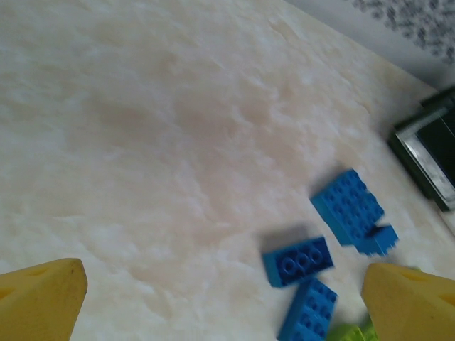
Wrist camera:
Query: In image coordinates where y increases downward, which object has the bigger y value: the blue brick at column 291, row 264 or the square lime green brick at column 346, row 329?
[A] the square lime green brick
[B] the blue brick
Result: [A]
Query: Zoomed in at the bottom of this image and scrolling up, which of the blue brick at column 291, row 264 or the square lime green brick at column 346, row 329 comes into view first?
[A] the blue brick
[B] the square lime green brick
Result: [B]
